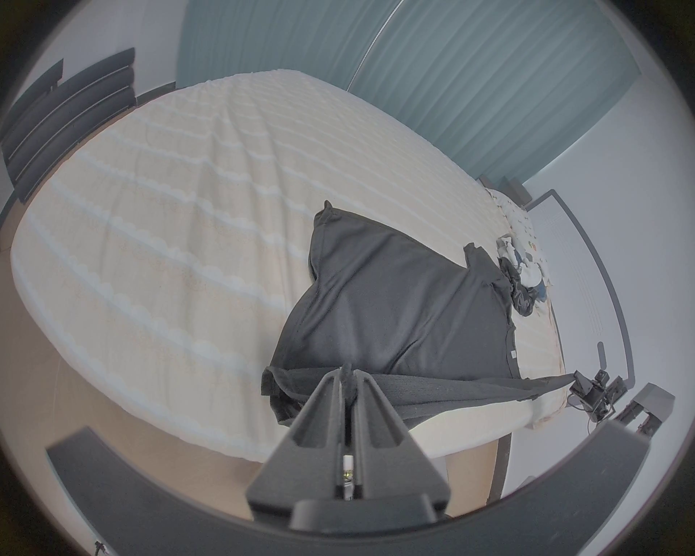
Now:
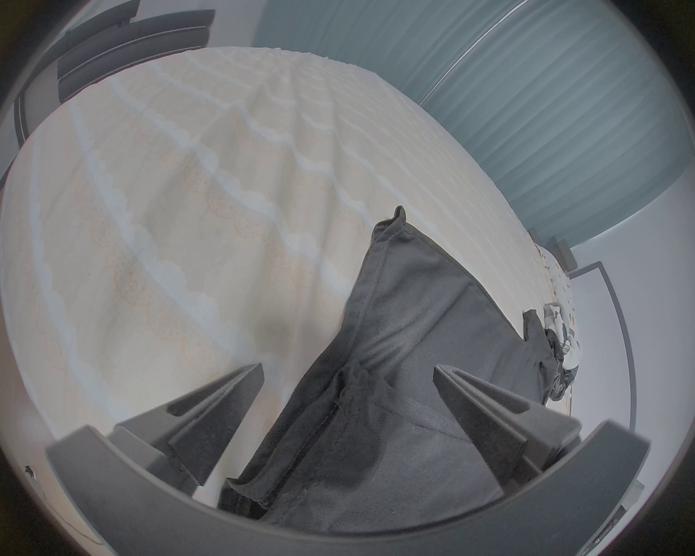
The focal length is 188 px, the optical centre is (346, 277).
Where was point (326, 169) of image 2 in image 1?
[276, 189]
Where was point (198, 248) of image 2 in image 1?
[222, 255]
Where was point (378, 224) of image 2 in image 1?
[316, 215]
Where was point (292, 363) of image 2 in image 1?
[285, 296]
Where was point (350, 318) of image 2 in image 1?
[310, 269]
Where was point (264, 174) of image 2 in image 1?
[241, 205]
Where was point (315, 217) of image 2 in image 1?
[277, 222]
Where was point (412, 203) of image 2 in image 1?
[340, 192]
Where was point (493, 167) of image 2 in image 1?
[429, 128]
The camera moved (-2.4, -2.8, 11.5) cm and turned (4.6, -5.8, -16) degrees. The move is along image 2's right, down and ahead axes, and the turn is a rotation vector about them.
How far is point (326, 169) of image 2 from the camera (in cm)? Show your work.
Same point in image 1: (276, 189)
Lens distortion: too large to triangulate
Estimated depth ≈ 17.1 cm
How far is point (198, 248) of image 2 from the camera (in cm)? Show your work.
Same point in image 1: (222, 255)
Lens distortion: too large to triangulate
Estimated depth ≈ 9.6 cm
